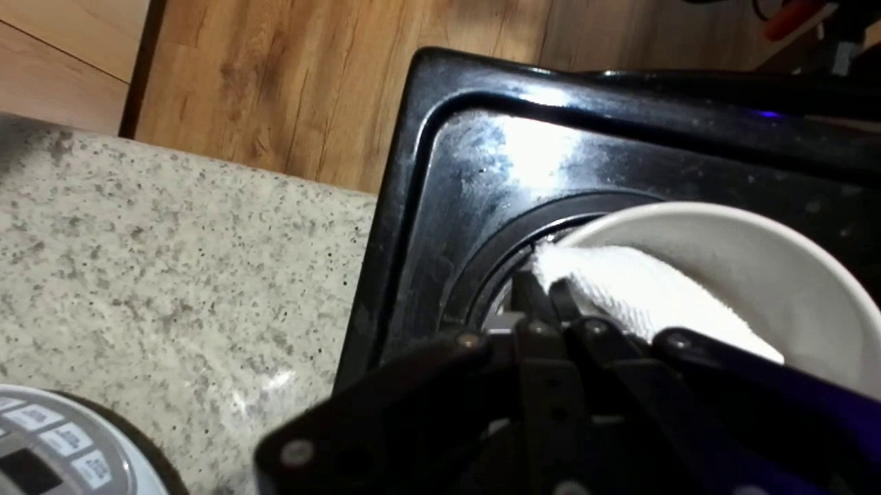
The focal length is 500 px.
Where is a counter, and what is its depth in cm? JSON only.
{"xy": [241, 275], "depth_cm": 33.3}
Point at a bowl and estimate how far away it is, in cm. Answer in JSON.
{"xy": [802, 296], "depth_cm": 19.0}
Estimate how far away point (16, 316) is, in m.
0.349
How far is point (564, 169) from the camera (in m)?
0.282
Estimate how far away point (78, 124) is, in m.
1.146
